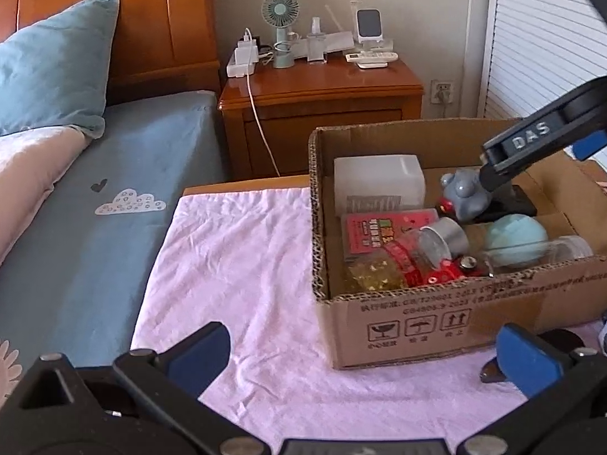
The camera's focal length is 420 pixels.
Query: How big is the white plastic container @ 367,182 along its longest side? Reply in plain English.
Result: Lengthwise, the white plastic container @ 367,182 comes in at around 8.2 centimeters.
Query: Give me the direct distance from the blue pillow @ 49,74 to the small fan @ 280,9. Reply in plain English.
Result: The blue pillow @ 49,74 and the small fan @ 280,9 are 60.1 centimeters apart.
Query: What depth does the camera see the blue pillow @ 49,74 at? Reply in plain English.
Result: The depth of the blue pillow @ 49,74 is 68.5 centimeters.
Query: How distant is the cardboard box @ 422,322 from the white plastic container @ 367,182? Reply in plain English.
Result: Measured in 3D, the distance from the white plastic container @ 367,182 to the cardboard box @ 422,322 is 15.8 centimeters.
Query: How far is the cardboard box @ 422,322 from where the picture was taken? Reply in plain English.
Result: Along the camera's viewing axis, the cardboard box @ 422,322 is 25.6 centimeters out.
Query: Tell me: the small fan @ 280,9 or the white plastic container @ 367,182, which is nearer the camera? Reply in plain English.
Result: Depth-wise, of the small fan @ 280,9 and the white plastic container @ 367,182, the nearer is the white plastic container.
